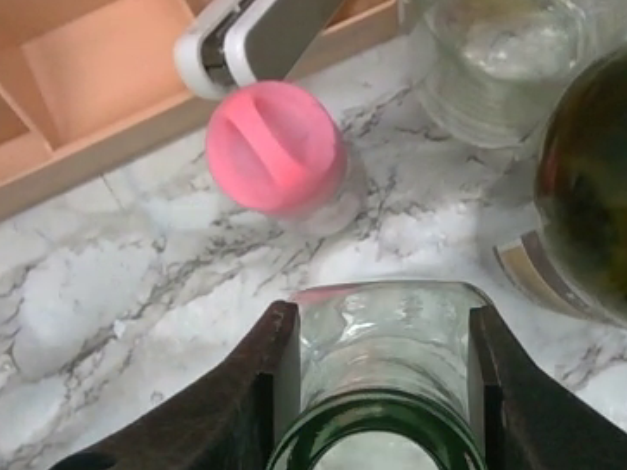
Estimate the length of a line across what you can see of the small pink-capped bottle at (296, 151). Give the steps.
True span ≈ 3.8 cm
Edges: (244, 204), (331, 117)
Span in the image = √((331 - 244)² + (204 - 117)²) = 123 px
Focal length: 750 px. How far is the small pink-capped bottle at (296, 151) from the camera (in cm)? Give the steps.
Depth = focal length · true span / span in the image = 750 · 3.8 / 123 = 23.2 cm
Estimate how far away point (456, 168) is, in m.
0.36
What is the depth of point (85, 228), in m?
0.35
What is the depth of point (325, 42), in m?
0.33
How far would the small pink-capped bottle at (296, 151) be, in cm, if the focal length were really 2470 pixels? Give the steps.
Depth = focal length · true span / span in the image = 2470 · 3.8 / 123 = 76.3 cm
